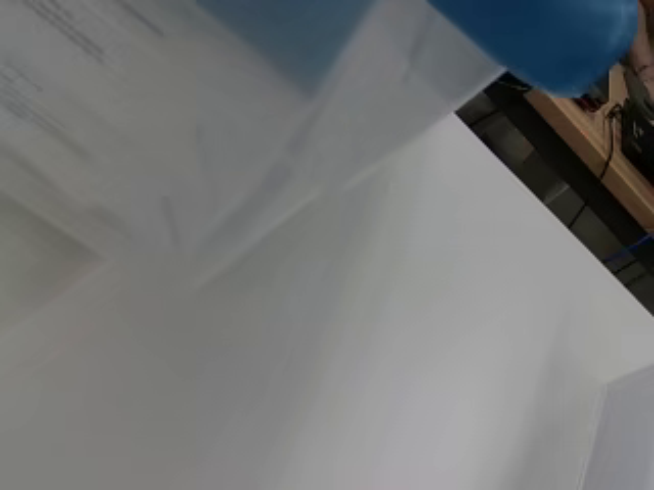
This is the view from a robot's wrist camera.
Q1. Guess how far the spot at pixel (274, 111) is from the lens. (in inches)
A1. Approx. 6.7 inches

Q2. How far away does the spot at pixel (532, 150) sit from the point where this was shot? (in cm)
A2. Approx. 105.8 centimetres

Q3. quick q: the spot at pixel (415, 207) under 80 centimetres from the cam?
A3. Yes

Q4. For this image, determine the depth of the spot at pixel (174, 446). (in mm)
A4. Approx. 250 millimetres

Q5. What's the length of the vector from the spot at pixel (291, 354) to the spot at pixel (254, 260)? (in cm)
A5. Approx. 5.4 centimetres

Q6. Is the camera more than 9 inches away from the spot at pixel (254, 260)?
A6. Yes

